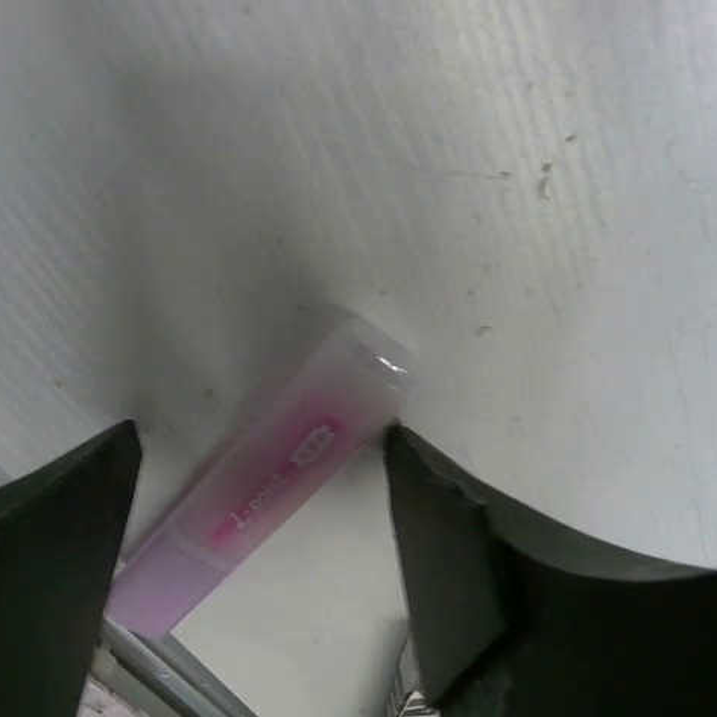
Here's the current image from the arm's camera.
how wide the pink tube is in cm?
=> 2.4 cm.
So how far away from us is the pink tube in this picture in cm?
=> 14.7 cm.
